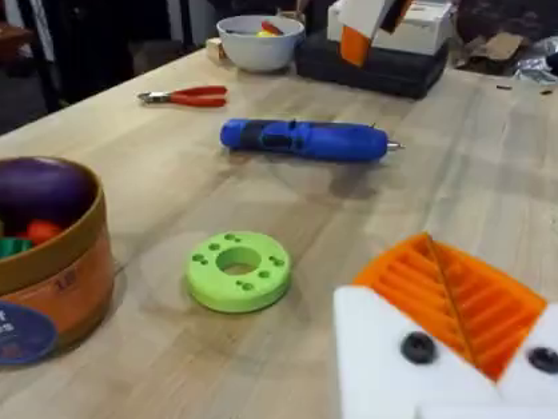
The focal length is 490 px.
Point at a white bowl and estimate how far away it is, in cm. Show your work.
Pixel: (259, 40)
Opposite edges: (220, 43), (295, 43)
Span in the image = 295 - 220 = 75 px
Physical span ~ 12.7 cm
Distance from the camera = focal length * physical span / span in the image = 490 * 12.7 / 75 = 83.0 cm
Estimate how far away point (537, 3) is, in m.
1.718
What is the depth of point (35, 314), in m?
0.311
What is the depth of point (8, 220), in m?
0.361
